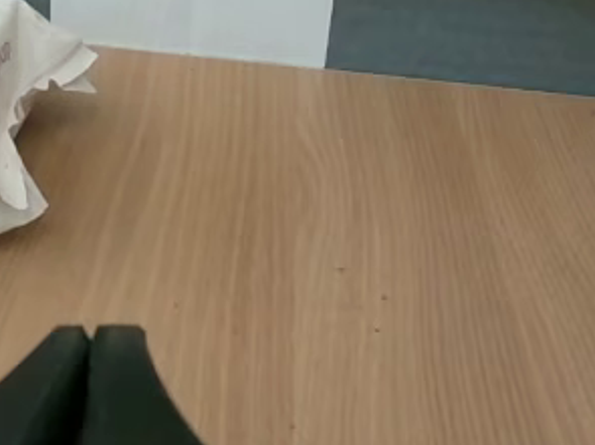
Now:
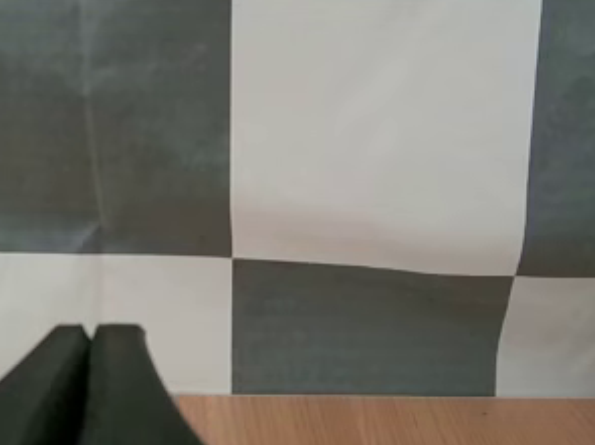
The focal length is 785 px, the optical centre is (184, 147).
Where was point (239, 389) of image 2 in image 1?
[332, 64]
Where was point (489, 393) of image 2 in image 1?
out of view
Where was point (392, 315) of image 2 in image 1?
out of view
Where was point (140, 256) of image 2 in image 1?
out of view
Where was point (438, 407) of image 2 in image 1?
[544, 102]
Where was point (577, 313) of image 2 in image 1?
out of view
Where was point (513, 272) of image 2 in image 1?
out of view
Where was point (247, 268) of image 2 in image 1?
out of view
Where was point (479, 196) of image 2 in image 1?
out of view
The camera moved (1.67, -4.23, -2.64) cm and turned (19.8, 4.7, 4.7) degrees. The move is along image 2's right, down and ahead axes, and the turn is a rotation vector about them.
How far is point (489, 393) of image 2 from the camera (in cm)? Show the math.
In image 1: out of view, so can't triangulate
Depth by eye ≈ 45.8 cm
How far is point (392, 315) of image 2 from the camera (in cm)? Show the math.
In image 1: out of view, so can't triangulate
Depth by eye ≈ 44.8 cm
